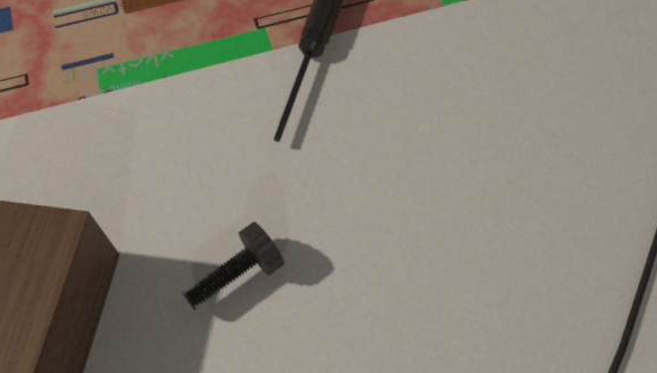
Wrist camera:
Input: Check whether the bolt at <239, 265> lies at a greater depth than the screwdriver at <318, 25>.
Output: no
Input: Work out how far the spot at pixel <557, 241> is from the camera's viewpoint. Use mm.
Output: 339
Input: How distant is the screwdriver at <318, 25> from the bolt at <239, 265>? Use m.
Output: 0.142
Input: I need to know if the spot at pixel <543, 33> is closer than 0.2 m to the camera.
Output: no
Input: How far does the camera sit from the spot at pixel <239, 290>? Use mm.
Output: 333
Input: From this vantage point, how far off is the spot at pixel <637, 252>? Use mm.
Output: 334
